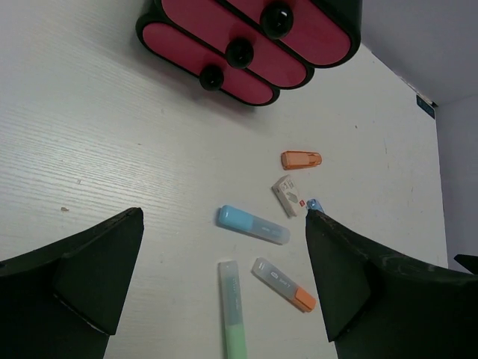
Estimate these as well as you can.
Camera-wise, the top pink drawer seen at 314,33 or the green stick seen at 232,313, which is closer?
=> top pink drawer
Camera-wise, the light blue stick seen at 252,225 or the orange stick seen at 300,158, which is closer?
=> light blue stick
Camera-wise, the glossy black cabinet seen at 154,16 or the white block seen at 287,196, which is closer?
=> glossy black cabinet
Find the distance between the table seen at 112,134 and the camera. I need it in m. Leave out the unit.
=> 0.314
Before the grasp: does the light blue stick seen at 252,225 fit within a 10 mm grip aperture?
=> nope
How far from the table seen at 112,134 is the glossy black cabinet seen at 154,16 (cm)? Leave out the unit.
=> 13.1
